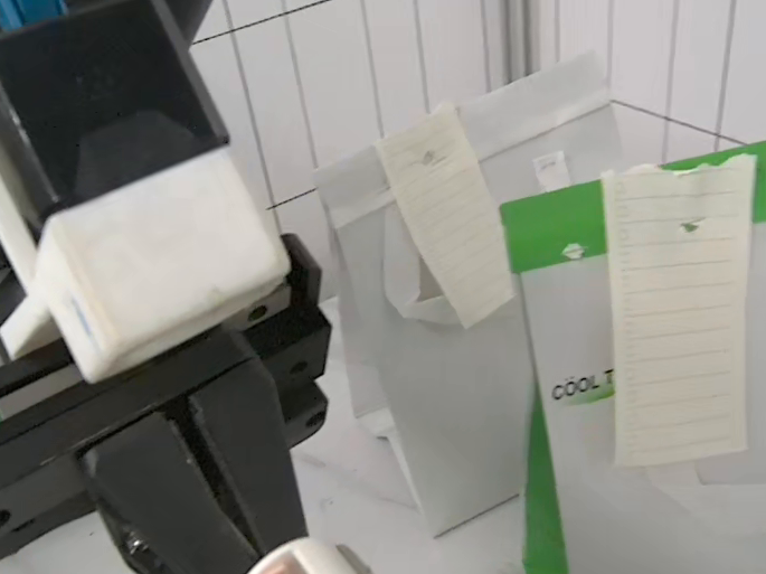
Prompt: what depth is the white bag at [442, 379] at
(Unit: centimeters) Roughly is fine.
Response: 51 cm

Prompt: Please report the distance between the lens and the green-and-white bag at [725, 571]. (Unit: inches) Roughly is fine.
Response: 15 in

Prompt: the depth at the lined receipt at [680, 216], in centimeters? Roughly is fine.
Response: 35 cm

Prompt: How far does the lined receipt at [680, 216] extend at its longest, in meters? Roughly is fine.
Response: 0.13 m

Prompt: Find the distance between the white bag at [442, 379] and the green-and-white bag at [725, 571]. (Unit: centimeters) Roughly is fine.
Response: 20 cm

